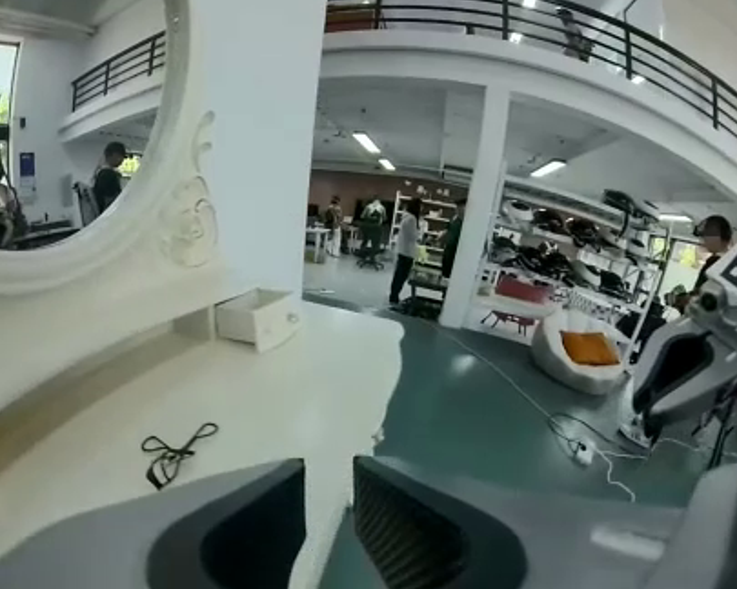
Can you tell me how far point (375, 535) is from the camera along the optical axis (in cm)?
8.5

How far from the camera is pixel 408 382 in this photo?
1.815 metres

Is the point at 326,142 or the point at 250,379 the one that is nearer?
the point at 250,379

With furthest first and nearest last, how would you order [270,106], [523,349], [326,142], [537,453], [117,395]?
[326,142] > [523,349] > [537,453] > [270,106] > [117,395]

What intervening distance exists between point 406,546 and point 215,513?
6.2 cm

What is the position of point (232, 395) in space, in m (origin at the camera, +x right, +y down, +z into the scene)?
(-0.178, 0.132, 0.315)

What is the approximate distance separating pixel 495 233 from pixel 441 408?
201.7 centimetres

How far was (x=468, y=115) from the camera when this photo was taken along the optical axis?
3220 millimetres

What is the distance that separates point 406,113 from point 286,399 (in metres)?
4.276

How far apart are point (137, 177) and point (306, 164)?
2.410 ft

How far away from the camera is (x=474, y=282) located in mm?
2820

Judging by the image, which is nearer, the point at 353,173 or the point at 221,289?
the point at 221,289

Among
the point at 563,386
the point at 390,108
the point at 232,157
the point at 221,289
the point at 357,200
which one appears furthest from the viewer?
the point at 357,200

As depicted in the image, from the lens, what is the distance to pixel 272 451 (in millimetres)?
249

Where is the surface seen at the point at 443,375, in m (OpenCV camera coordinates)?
(0.565, 0.588, 1.988)

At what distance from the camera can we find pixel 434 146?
4.527 meters

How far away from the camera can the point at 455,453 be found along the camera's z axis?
4.097 ft

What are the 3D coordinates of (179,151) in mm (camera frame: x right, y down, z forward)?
(-309, -258, 382)

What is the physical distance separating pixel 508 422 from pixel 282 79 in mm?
2004

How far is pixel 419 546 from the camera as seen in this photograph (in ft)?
0.209

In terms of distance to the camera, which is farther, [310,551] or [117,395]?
[117,395]

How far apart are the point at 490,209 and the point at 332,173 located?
344.5 cm

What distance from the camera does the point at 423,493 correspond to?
0.071m
